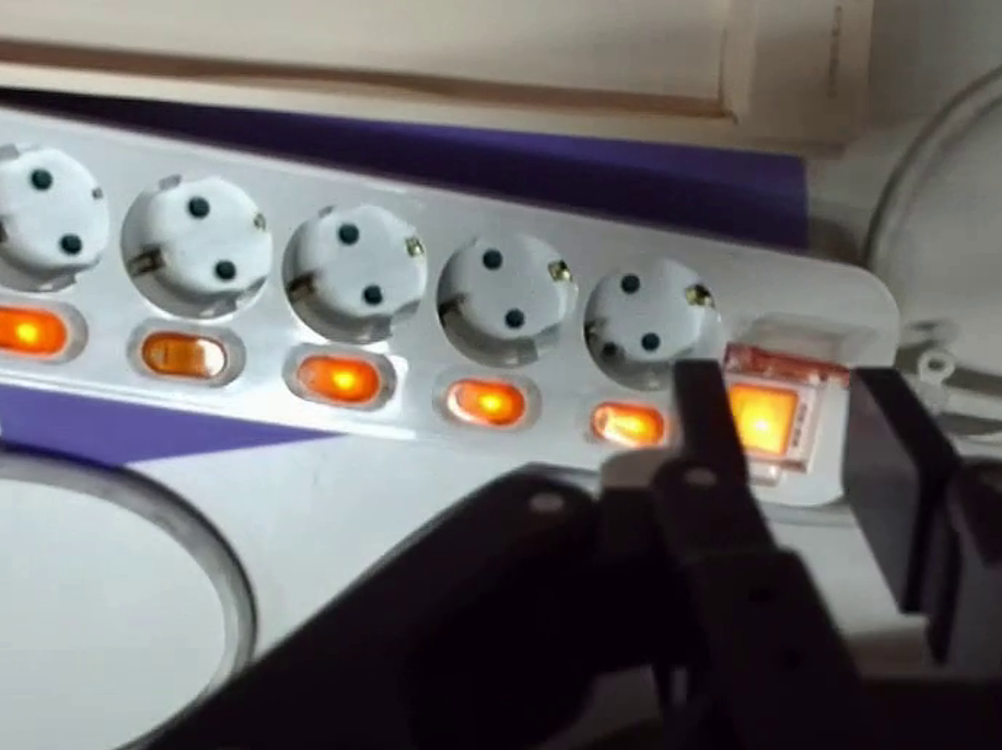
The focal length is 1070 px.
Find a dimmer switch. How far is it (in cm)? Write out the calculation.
Location: (181, 355)
Opposite edges: (139, 351), (227, 362)
Size in pixels = √((227 − 139)² + (362 − 351)²) = 89 px
Real size ≈ 2.3 cm
Distance = focal length × real size ÷ size in pixels = 1070 × 2.3 ÷ 89 = 27.7 cm
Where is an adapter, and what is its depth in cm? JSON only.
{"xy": [281, 208], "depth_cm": 28.6}
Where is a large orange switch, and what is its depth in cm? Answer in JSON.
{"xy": [765, 419], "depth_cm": 31.8}
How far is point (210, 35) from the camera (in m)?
0.308
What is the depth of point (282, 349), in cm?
29.6
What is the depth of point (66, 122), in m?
0.274
